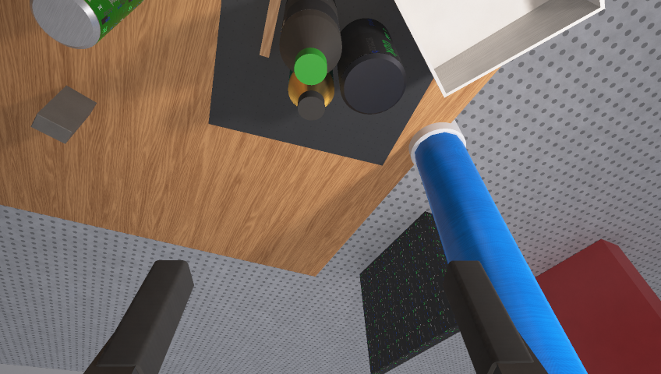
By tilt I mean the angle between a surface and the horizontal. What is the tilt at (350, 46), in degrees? approximately 90°
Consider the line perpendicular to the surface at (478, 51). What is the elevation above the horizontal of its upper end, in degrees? approximately 0°
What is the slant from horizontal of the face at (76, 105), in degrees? approximately 90°
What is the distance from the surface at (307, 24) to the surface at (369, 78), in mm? approximately 87 mm
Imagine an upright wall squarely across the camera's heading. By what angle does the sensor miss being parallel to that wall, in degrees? approximately 45°
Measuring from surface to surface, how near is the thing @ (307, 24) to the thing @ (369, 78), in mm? approximately 12 mm
